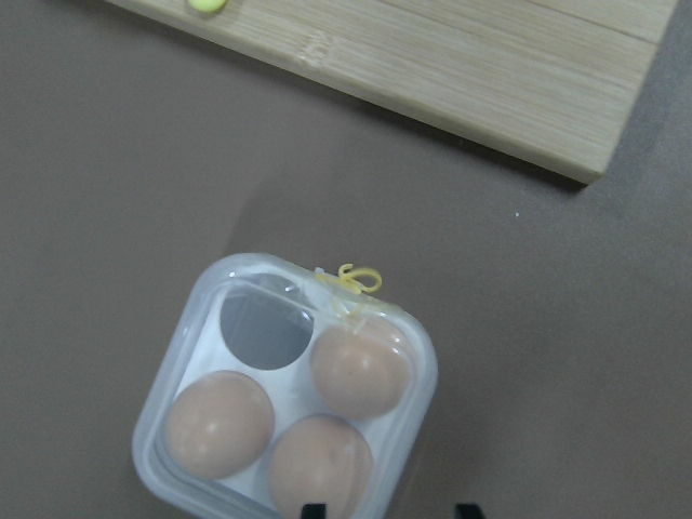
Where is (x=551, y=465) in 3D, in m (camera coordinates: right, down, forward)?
(0.094, 0.095, 0.229)

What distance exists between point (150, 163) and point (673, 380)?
27.6 centimetres

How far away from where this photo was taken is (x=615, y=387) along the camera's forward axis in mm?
227

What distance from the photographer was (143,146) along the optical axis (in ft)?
0.879

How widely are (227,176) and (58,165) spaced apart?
3.83 inches

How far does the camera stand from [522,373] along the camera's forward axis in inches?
9.18

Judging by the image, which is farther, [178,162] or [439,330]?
[178,162]

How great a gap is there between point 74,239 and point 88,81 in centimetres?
8.8

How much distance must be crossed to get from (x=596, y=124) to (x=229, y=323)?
7.24 inches

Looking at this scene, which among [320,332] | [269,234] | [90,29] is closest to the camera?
[320,332]

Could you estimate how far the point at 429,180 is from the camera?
24.5cm

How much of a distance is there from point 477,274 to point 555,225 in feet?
0.140

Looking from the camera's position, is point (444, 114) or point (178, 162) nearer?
point (444, 114)

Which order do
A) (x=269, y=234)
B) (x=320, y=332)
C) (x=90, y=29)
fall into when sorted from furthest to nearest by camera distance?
1. (x=90, y=29)
2. (x=269, y=234)
3. (x=320, y=332)

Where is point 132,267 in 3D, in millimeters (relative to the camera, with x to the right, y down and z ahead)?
(-113, 5, 264)

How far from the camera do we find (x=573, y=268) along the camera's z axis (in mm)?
233

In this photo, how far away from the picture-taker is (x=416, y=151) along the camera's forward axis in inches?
9.73

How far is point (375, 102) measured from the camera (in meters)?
0.246

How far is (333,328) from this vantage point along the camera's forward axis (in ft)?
0.657

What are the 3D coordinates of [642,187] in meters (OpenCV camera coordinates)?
(0.137, -0.033, 0.231)

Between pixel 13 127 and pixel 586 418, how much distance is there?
33.5cm

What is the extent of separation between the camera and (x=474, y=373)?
0.236 metres

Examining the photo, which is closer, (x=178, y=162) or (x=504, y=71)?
(x=504, y=71)
